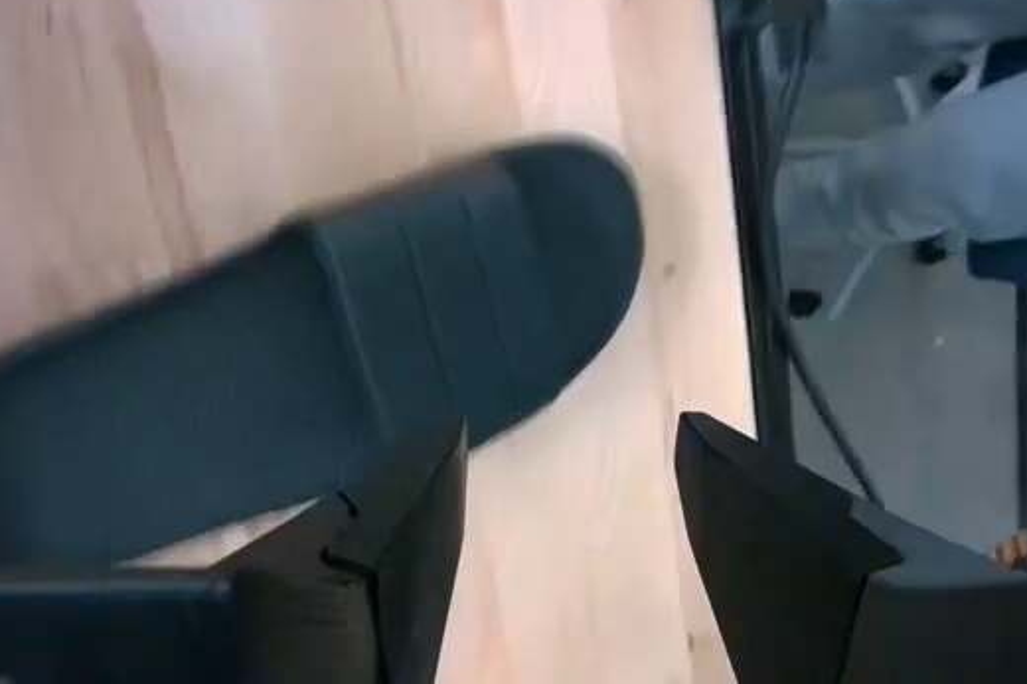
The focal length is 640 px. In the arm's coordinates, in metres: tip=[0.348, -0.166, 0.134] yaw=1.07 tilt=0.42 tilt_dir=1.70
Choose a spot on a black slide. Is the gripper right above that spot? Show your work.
Black slide: pixel (417, 309)
Spot straight below the gripper: (456, 367)
Gap right in the picture ≈ -0.012 m
Gap up in the picture ≈ 0.017 m
Picture right, in the arm's axes = (cos(yaw), sin(yaw)) = (cos(1.07), sin(1.07)) = (0.480, 0.877)
Picture up, in the arm's axes = (-sin(yaw), cos(yaw)) = (-0.877, 0.480)
Move = gap right · picture right + gap up · picture up = -0.012 · (0.480, 0.877) + 0.017 · (-0.877, 0.480) = (-0.021, -0.002) m
Goal = tip + move = (0.348, -0.166) + (-0.021, -0.002) = (0.327, -0.168) m
Distance to move = √((-0.021)² + (-0.002)²) = 0.021 m
Lined up (within 0.02 m)? 0.021 ≥ 0.02, so no
